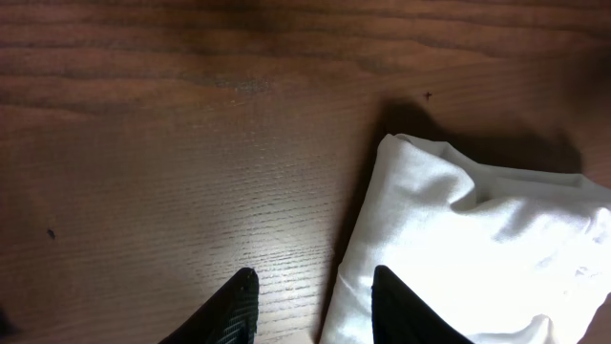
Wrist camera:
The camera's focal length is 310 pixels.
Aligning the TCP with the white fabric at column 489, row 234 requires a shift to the right.
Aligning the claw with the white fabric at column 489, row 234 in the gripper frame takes 0.113 meters to the right and 0.046 meters down.
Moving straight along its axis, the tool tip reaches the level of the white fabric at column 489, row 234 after 0.084 meters.
